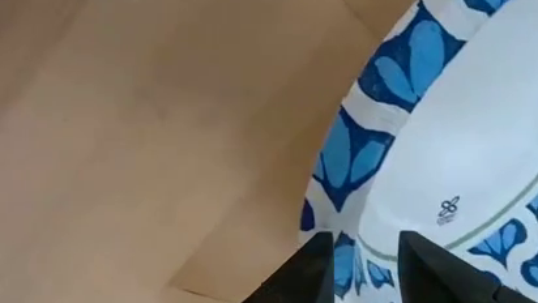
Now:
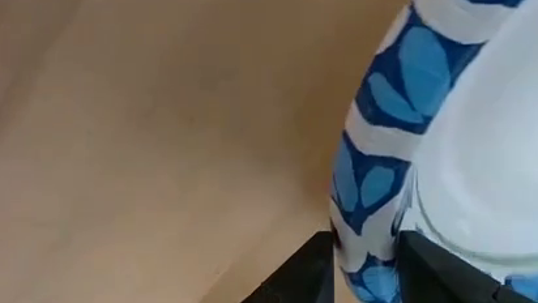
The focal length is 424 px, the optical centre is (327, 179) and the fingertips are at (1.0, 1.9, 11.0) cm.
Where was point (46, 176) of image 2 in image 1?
[36, 166]
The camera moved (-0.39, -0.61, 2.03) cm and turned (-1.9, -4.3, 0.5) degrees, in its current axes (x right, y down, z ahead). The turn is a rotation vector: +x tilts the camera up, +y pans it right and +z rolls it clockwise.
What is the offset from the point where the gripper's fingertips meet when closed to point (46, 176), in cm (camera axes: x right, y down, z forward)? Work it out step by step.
In image 1: (36, 166)
Lens distortion: small
Without the rotation = (36, 166) rotated by (1.9, 4.3, -0.5) degrees = (80, 155)
Disparity in x = 80 - 46 = 34 px
Pixels from centre = 80 - 327 = -247 px
Depth = (focal length × move right - pixels from centre × move ahead) / disparity = (424 × (-0.39) - (-247) × 2.03) / 34 = (-165.36 - (-501.41)) / 34 = 336.05 / 34 = 9.9 cm
Right of the camera = (x - centre x) × depth / focal length = (46 - 327) × 9.9 / 424 = -6.6 cm
Down from the camera = (y - centre y) × depth / focal length = (176 - 179) × 9.9 / 424 = -0.1 cm
Offset = (right, down, depth) - fingertips = (-6.6, -0.1, 9.9) - (1.0, 1.9, 11.0) = (-7.6, -2.0, -1.1) cm
Between the fingers? no
